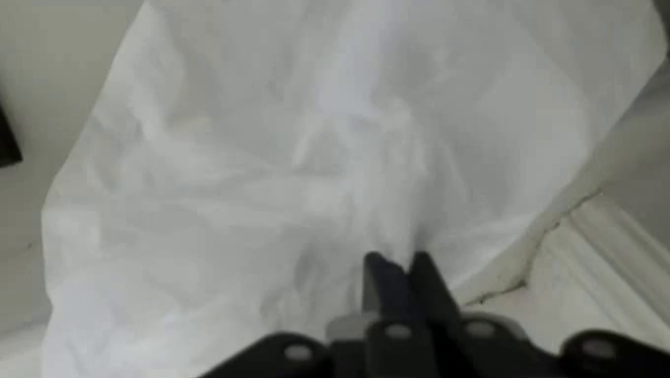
Along the camera's viewing axis, point (538, 151) is 168 mm out.
Point (351, 134) appears at a camera distance of 163 mm.
Point (42, 24) lies at a distance from point (538, 151) of about 177 mm.
Point (3, 57) has a depth from the camera of 253 mm.
Point (250, 217) has a depth from the camera of 168 mm.
Measured from the camera, point (13, 116) is 269 mm away.
The camera is separated from point (517, 291) by 323 mm.
